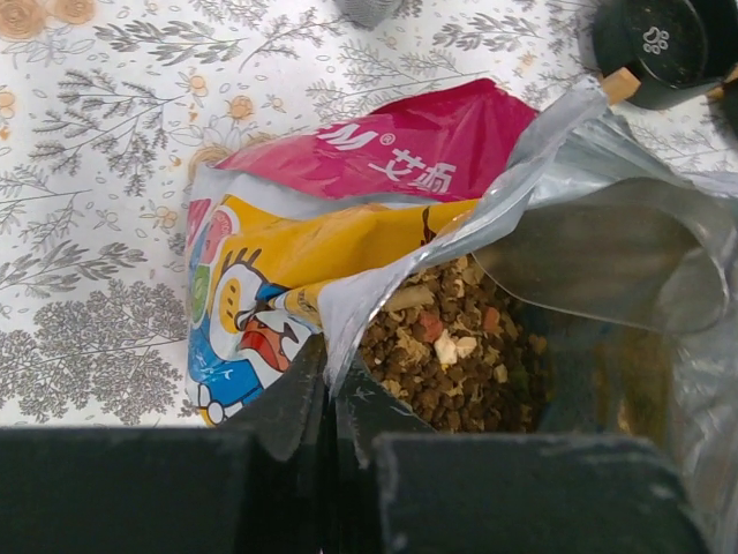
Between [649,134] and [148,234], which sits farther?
[649,134]

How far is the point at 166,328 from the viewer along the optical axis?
36.5 cm

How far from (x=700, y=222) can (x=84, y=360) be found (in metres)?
0.374

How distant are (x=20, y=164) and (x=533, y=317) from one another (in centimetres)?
36.5

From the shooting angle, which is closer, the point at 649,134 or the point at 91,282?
the point at 91,282

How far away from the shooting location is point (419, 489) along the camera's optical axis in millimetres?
31

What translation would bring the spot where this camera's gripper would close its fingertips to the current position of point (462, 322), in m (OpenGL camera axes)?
(0.059, -0.003, -0.106)

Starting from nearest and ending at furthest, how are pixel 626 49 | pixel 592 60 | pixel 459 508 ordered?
pixel 459 508 → pixel 626 49 → pixel 592 60

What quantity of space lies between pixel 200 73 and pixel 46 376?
0.843 feet

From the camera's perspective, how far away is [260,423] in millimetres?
80

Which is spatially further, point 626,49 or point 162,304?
point 626,49

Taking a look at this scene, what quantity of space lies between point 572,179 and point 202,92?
1.052ft

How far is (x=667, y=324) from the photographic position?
0.203 m

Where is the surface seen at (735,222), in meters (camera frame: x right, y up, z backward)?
(0.128, 0.019, -0.180)

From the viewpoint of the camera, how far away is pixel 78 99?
35.9cm

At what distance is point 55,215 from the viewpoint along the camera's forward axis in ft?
1.145

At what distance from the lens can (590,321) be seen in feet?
0.775

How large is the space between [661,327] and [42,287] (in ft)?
1.248

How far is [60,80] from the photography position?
35.6 cm

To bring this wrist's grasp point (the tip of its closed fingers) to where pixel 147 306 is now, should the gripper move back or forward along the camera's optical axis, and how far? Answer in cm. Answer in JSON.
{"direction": "forward", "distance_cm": 21.4}

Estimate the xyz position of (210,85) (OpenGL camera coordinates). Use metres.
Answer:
(-0.126, 0.152, -0.387)

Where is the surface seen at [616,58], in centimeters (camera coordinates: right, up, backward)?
(21.8, 19.4, -45.2)

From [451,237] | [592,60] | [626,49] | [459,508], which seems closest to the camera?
[459,508]

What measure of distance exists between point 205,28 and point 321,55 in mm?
95

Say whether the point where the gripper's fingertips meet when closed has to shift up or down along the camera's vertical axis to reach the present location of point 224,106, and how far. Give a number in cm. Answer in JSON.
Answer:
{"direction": "up", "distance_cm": 15.6}

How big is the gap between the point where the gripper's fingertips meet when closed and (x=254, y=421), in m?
0.068

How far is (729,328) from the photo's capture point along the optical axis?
0.183 meters
